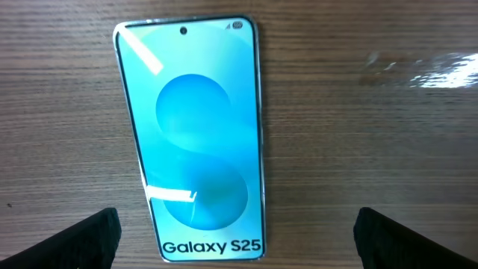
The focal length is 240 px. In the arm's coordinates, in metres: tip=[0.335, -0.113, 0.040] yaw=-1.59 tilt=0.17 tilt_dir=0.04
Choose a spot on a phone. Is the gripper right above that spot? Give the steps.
Phone: pixel (188, 57)
Where the gripper would land: (238, 170)
Offset right in the image ≈ -0.025 m
Offset up in the image ≈ 0.063 m
Image right, in the arm's axes = (cos(yaw), sin(yaw)) = (cos(-1.59), sin(-1.59)) = (-0.019, -1.000)
Image up, in the arm's axes = (-sin(yaw), cos(yaw)) = (1.000, -0.019)
Move = offset right * image right + offset up * image up = -0.025 * (-0.019, -1.000) + 0.063 * (1.000, -0.019) = (0.063, 0.024) m
Target = tip + move = (0.335, -0.113) + (0.063, 0.024) = (0.398, -0.089) m
Distance to move = sqrt(0.063^2 + 0.024^2) = 0.067 m
Lined up (within 0.02 m)? 0.067 >= 0.02, so no
